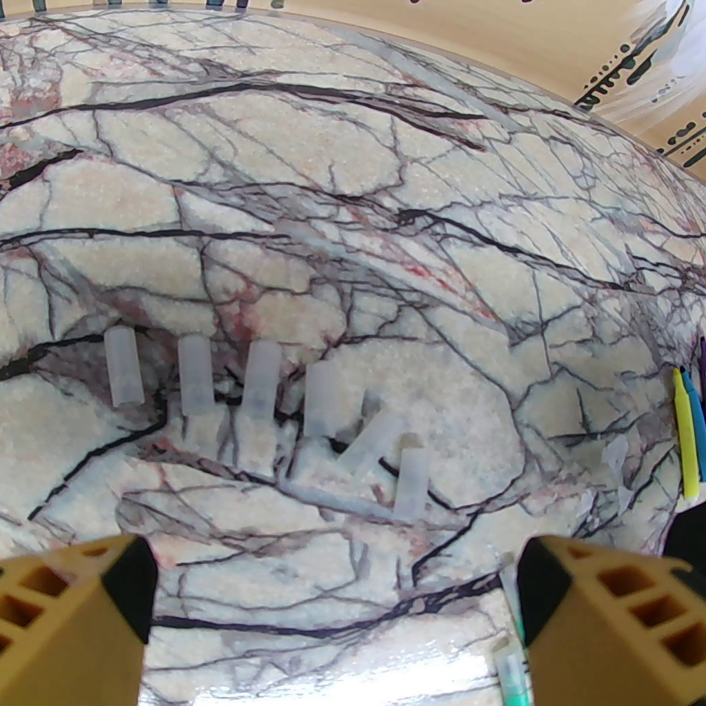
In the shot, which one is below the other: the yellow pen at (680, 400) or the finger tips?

the finger tips

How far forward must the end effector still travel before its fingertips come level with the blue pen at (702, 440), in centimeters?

15.8 centimeters

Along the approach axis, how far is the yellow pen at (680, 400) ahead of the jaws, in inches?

7.1 inches

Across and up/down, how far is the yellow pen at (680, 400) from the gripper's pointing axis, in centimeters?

31.6 centimeters to the right / 11.0 centimeters down

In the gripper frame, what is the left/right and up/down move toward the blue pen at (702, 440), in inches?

13.7 inches to the right / 5.6 inches down

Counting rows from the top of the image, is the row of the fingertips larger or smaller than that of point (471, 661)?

smaller

